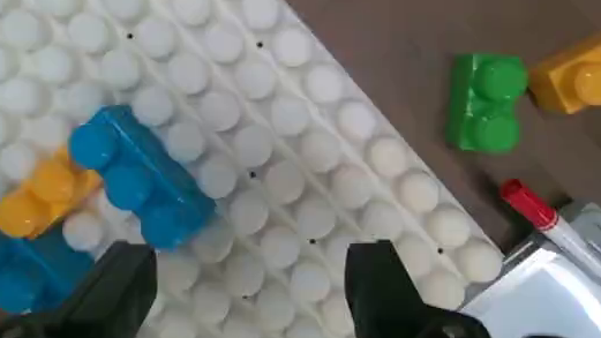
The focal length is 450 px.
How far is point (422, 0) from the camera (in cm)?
31.4
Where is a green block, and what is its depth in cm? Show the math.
Location: (482, 100)
Edges: (482, 151), (490, 54)
Apparent size = √((490 − 482)² + (151 − 54)²) = 97 px
Physical size ≈ 6.1 cm
Depth = focal length × physical size / apparent size = 450 × 6.1 / 97 = 28.3 cm
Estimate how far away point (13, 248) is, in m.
0.271
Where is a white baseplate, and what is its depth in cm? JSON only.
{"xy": [246, 59], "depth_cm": 29.3}
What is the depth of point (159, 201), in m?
0.261
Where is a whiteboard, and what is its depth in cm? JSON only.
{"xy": [557, 306], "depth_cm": 30.4}
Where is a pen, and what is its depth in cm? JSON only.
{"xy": [549, 227], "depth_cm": 27.4}
